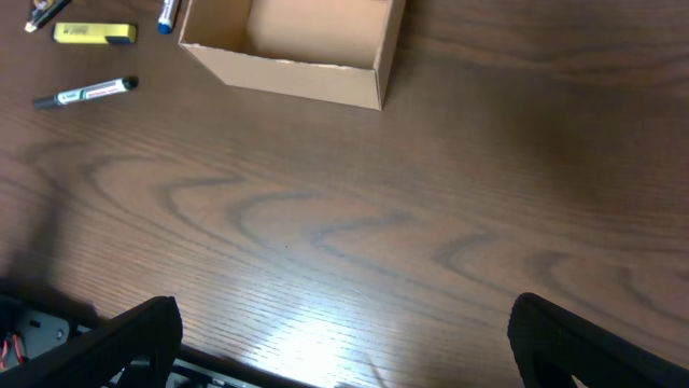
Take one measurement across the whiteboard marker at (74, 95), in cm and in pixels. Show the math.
Actual size ≈ 13.9 cm
Opposite edges: (35, 105), (137, 81)
Size in pixels = √((137 - 35)² + (105 - 81)²) = 105 px
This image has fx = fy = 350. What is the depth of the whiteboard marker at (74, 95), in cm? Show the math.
Depth = focal length × actual size / size in pixels = 350 × 13.9 / 105 = 46.3 cm
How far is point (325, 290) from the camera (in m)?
0.378
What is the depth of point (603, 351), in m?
0.064
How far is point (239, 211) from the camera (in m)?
0.402
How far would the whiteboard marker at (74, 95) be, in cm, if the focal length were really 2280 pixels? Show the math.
Depth = focal length × actual size / size in pixels = 2280 × 13.9 / 105 = 301.8 cm
